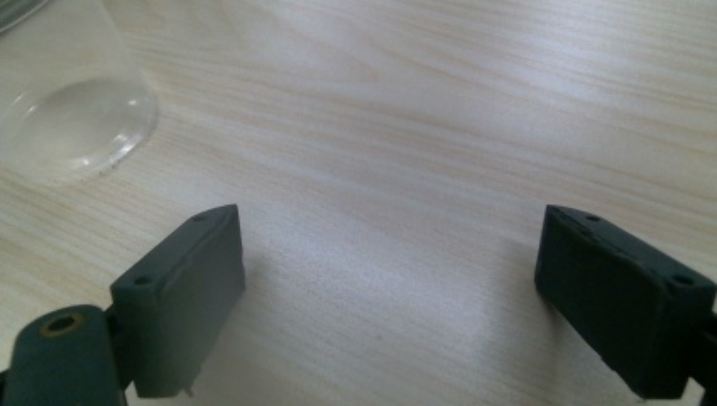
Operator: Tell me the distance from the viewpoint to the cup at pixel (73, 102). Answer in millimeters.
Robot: 134 mm
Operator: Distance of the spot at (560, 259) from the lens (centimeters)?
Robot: 8.1 cm
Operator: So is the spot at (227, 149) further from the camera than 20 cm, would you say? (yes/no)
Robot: no
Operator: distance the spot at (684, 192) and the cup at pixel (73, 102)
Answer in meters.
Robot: 0.215 m
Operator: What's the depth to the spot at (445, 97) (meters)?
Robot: 0.138 m
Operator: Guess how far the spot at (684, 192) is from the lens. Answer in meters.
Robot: 0.119 m
